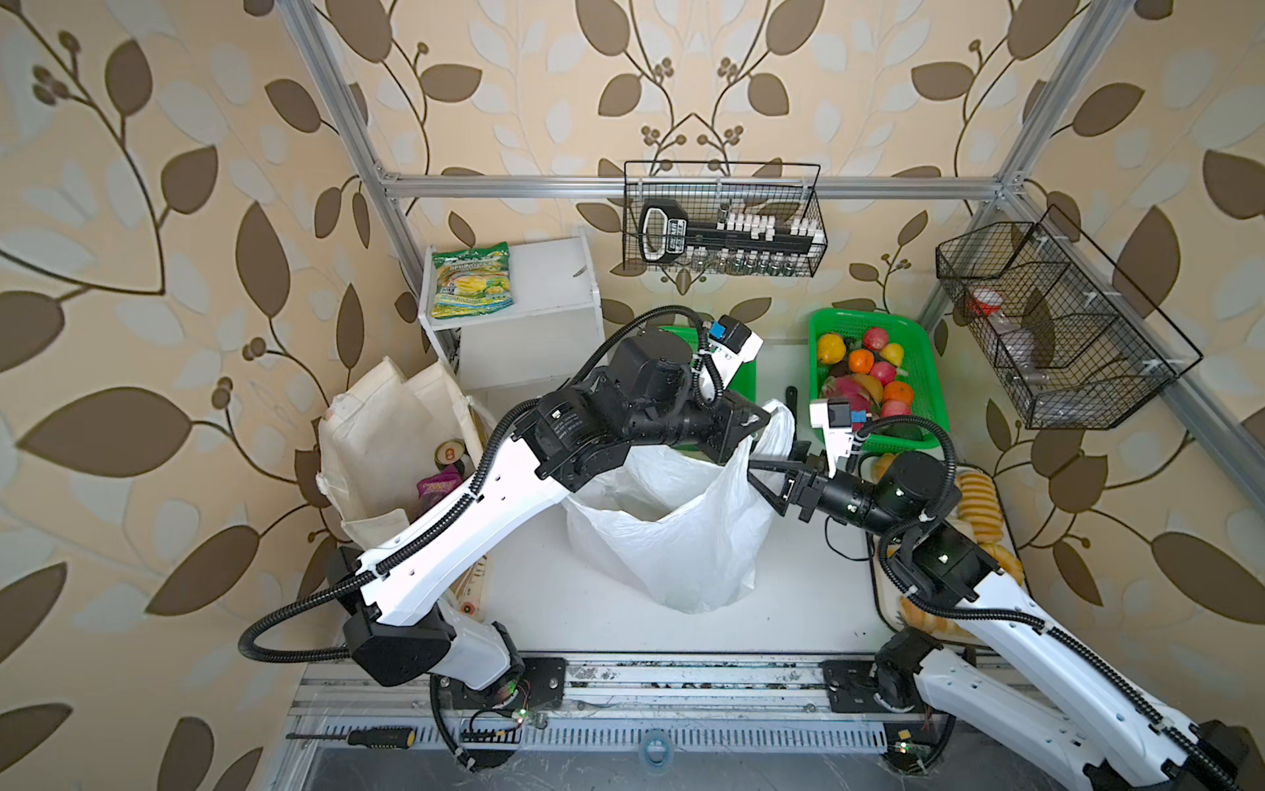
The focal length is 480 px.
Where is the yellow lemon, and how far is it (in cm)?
(831, 348), 109.6 cm
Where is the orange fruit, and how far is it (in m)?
(861, 360), 1.106 m
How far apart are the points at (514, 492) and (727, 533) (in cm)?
34.7
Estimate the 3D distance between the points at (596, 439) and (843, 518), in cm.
33.8
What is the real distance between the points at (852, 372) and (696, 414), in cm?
74.1
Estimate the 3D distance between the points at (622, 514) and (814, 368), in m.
0.611
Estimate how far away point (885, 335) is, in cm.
113.1
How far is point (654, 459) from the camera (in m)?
0.744
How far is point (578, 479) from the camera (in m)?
0.433
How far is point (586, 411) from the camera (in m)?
0.440
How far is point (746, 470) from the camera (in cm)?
58.8
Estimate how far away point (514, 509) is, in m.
0.412
